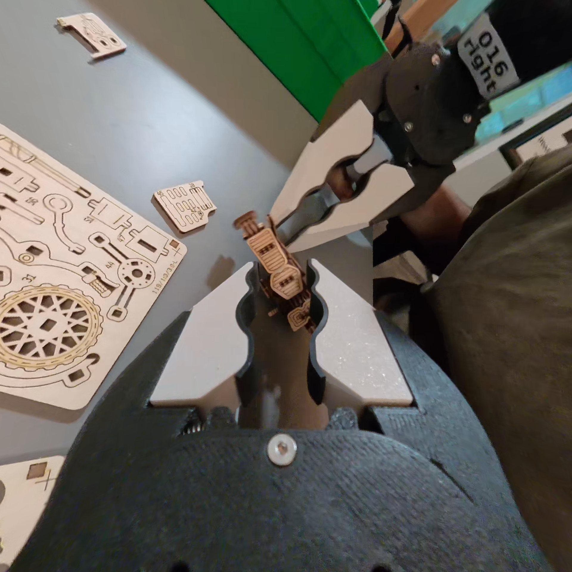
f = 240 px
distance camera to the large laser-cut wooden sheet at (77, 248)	10.8 centimetres
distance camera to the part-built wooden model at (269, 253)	13.5 centimetres
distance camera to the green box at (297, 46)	25.9 centimetres
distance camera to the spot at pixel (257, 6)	23.6 centimetres
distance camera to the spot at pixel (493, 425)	16.9 centimetres
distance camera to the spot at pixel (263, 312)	17.0 centimetres
